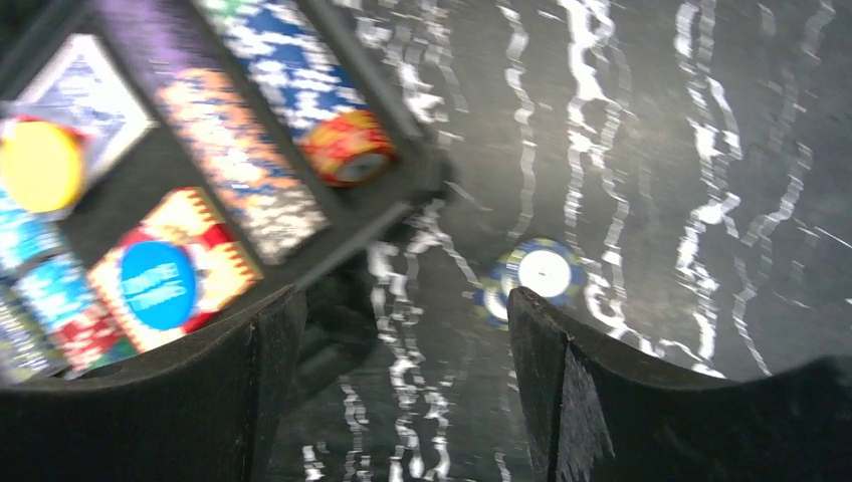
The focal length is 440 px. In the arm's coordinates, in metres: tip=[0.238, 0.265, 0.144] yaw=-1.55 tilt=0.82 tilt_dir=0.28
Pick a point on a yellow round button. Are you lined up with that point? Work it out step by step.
Yellow round button: at (42, 163)
Where the gripper would land if lowered straight down: (465, 255)
Offset right in the image ≈ -0.221 m
Offset up in the image ≈ 0.056 m
Image right, in the arm's axes = (cos(yaw), sin(yaw)) = (cos(-1.55), sin(-1.55)) = (0.021, -1.000)
Image up, in the arm's axes = (-sin(yaw), cos(yaw)) = (1.000, 0.021)
Move = offset right · image right + offset up · image up = -0.221 · (0.021, -1.000) + 0.056 · (1.000, 0.021) = (0.051, 0.222) m
Goal = tip + move = (0.238, 0.265) + (0.051, 0.222) = (0.289, 0.487) m
Length of the move = √(0.051² + 0.222²) = 0.228 m
Lined up (within 0.02 m)? 0.228 ≥ 0.02, so no
